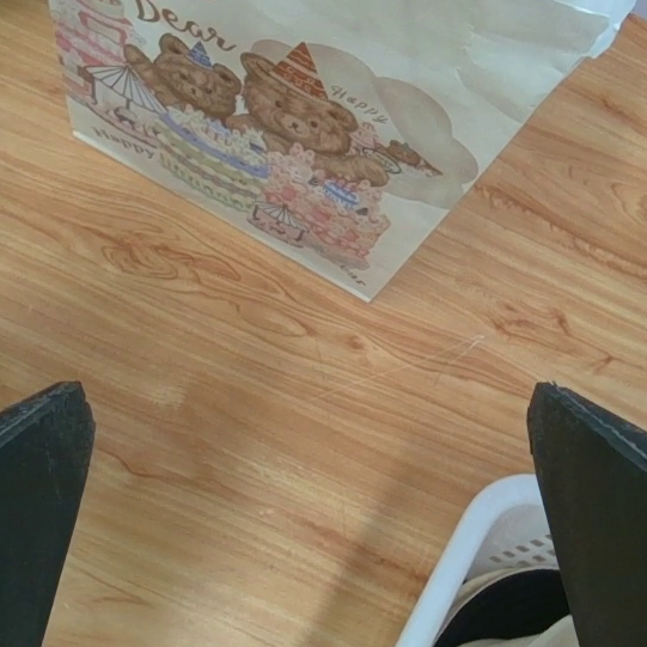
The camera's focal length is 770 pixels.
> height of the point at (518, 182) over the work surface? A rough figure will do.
It's 0 cm up.
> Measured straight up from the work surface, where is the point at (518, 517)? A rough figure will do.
It's 10 cm up.
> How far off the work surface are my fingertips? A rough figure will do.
The tips are 30 cm up.
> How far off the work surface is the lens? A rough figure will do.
It's 45 cm up.
